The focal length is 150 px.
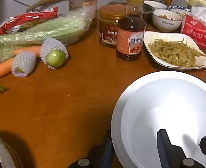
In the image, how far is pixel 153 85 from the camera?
5.24 inches

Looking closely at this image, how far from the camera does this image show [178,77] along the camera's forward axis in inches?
5.11

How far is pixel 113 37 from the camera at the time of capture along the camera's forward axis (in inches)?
14.48

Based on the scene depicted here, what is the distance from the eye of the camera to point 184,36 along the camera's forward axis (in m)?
0.387

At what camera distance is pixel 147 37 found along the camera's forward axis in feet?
1.245

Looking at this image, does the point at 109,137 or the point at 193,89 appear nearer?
the point at 109,137

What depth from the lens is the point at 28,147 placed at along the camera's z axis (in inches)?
8.33

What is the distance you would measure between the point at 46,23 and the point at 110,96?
264 mm

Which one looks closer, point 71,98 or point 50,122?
point 50,122

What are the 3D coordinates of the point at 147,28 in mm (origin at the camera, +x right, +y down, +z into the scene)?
(146, -196, 482)

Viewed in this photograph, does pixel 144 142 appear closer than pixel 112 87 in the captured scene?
Yes

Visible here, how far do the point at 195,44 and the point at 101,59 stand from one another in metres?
0.266

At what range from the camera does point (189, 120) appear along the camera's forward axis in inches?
5.41

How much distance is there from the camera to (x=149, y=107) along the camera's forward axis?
14.4cm

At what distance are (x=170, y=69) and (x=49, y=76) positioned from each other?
0.912ft

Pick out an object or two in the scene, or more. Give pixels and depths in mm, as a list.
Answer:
- wooden table (53,105): 269 mm
- sauce bottle (130,30): 295 mm

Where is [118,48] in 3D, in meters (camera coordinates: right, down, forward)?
(0.033, -0.082, 0.345)

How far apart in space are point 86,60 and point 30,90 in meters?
0.145
